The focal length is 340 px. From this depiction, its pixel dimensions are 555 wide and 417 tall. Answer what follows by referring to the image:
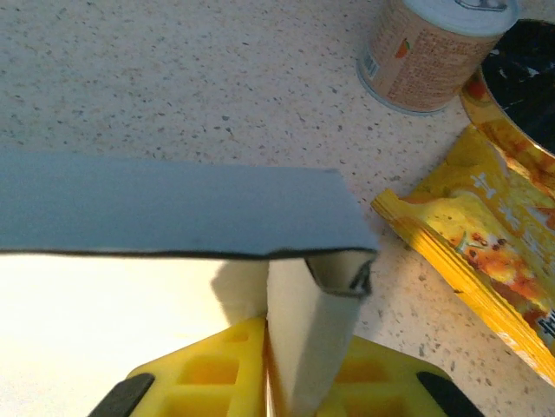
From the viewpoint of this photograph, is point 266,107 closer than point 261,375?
No

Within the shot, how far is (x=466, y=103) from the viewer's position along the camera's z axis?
242 mm

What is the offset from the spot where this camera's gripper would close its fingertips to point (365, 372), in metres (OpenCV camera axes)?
(0.016, -0.002, -0.024)

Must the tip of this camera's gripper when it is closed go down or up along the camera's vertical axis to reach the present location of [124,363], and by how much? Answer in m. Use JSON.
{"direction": "down", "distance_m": 0.030}

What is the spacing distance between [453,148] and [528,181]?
47mm

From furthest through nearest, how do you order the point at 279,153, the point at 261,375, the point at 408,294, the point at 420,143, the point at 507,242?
the point at 420,143, the point at 279,153, the point at 408,294, the point at 507,242, the point at 261,375

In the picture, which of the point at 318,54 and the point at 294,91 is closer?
the point at 294,91

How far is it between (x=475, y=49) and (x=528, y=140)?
6.7 centimetres

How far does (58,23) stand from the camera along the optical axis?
221 mm

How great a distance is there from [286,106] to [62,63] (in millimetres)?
140

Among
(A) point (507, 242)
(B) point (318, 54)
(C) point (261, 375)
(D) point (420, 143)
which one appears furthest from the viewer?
(B) point (318, 54)

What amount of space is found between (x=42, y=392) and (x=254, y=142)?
0.154m

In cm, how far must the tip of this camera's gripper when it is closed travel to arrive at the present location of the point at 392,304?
9.5

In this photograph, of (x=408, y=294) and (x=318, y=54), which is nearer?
(x=408, y=294)

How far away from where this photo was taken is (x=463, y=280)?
147 millimetres

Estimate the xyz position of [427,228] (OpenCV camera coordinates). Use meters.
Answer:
(0.068, 0.008, 0.156)

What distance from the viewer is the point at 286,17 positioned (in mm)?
258

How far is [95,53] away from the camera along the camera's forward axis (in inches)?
8.45

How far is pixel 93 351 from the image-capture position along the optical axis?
14.4 cm

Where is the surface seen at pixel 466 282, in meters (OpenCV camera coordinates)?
(0.082, 0.031, 0.146)

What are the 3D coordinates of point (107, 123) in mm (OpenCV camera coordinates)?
(-98, -50, 193)

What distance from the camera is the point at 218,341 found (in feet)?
0.253

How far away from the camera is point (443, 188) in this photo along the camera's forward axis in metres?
0.168

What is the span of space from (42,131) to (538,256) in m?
0.264

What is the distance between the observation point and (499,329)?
14.7 cm

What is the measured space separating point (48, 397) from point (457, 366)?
0.179m

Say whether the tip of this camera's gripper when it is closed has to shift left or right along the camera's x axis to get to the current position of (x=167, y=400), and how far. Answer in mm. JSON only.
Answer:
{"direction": "left", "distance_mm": 20}
